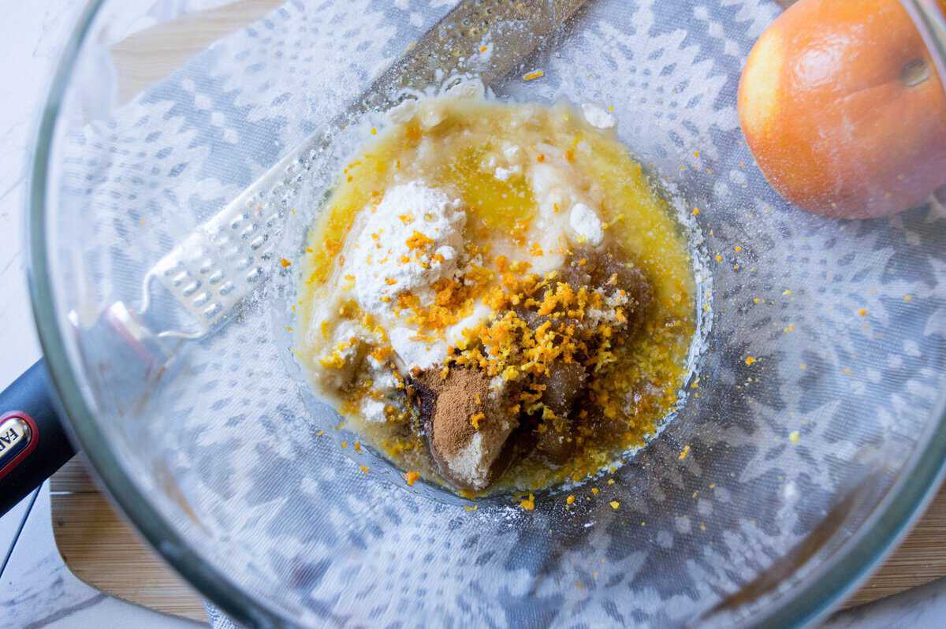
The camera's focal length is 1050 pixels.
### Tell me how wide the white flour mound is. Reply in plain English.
Around 41 mm, I'd say.

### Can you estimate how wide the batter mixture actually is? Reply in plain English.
Around 123 mm across.

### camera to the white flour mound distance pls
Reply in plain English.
I'd say 301 mm.

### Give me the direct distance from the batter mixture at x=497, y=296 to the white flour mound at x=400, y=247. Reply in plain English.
Around 31 mm, point to point.

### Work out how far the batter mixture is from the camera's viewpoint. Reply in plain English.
Roughly 299 mm.

